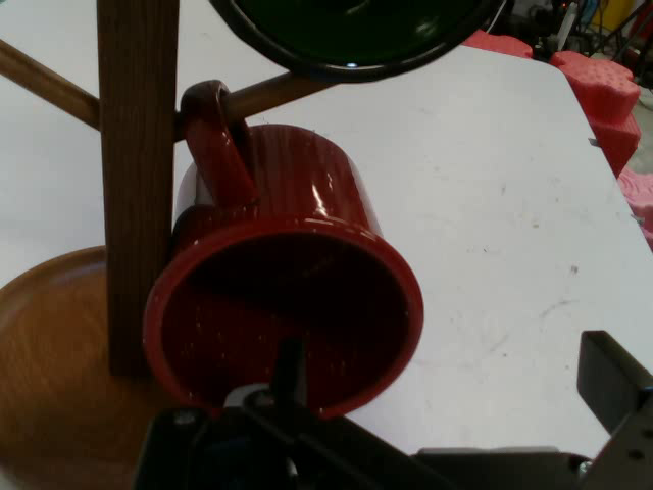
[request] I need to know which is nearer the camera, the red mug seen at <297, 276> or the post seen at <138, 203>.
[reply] The post.
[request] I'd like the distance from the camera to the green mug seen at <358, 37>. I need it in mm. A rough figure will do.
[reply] 172 mm.
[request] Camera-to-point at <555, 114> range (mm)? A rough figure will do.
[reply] 635 mm.
